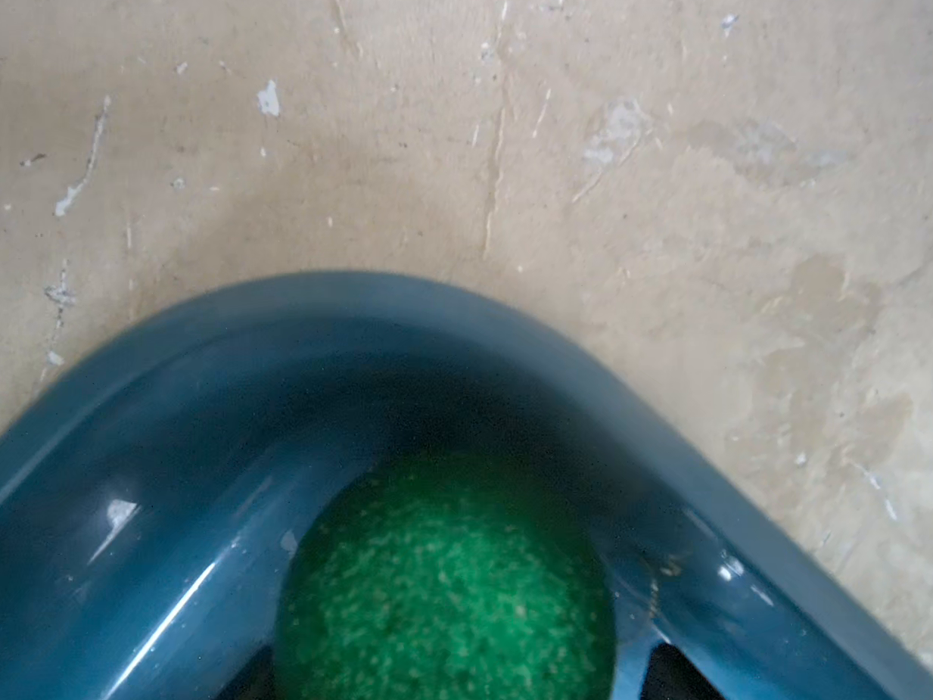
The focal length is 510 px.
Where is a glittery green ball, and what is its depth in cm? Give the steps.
Pixel: (446, 626)
Endpoints: (276, 648), (614, 648)
Size in the image = 614 - 276 = 338 px
True size: about 5.9 cm
Distance = focal length * true size / size in the image = 510 * 5.9 / 338 = 8.9 cm
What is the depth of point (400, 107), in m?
0.129
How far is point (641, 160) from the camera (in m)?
0.131
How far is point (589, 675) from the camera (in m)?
0.084
